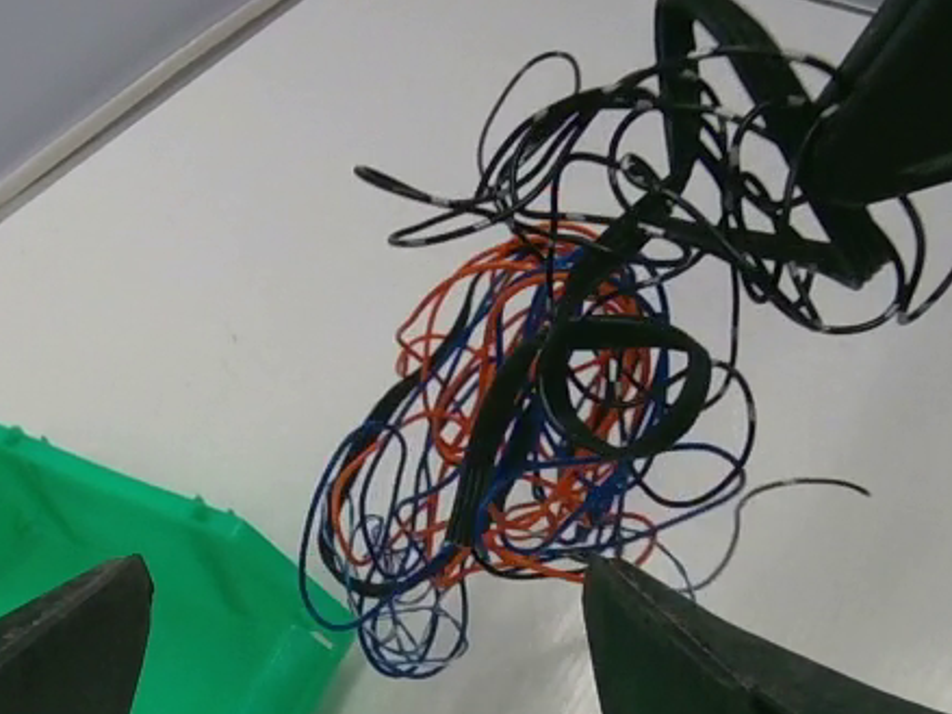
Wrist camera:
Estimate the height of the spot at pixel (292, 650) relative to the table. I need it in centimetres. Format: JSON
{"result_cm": 4.1}
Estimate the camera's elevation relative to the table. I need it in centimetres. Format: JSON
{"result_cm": 33.4}
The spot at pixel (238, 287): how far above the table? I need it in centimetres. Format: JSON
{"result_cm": 0.0}
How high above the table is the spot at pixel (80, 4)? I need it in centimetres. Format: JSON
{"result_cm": 6.0}
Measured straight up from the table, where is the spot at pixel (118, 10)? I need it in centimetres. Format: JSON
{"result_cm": 4.3}
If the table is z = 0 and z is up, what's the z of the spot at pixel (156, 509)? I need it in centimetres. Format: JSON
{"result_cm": 7.5}
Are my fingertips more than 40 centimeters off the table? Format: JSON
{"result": false}
